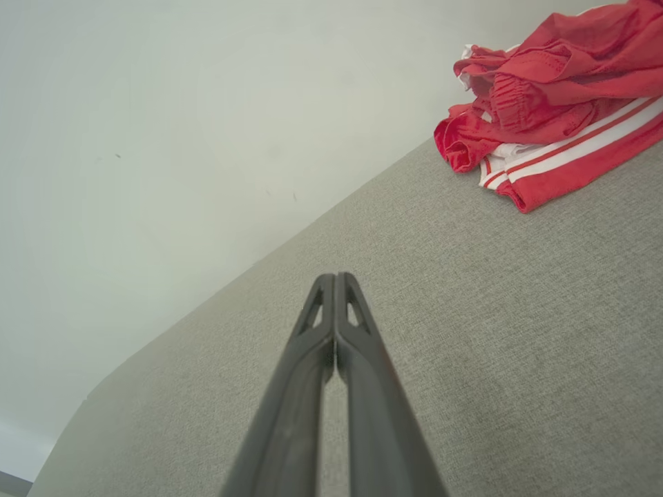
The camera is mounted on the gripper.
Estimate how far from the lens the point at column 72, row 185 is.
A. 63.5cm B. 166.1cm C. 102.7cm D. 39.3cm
A. 63.5cm

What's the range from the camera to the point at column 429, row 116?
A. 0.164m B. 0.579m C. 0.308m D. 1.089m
B. 0.579m

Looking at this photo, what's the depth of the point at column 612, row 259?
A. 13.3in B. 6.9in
B. 6.9in

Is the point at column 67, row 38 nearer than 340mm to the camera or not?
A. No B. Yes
A. No

